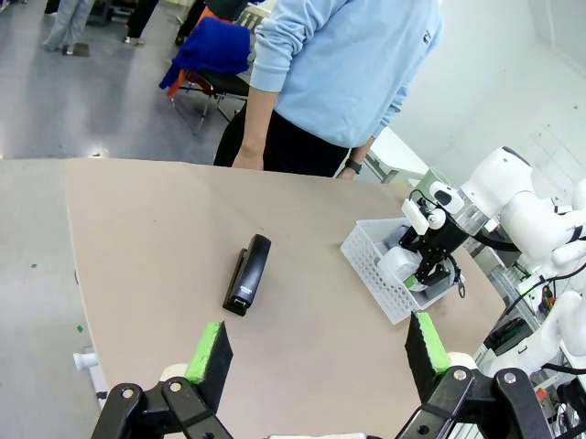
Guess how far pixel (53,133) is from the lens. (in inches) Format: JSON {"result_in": 59.7}
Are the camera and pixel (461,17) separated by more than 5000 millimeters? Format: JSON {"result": false}
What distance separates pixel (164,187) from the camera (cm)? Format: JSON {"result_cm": 52.4}
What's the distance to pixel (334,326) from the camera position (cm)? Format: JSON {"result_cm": 51.8}
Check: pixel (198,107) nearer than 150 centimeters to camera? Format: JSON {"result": false}
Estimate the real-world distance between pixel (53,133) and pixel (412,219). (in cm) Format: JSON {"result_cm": 192.7}
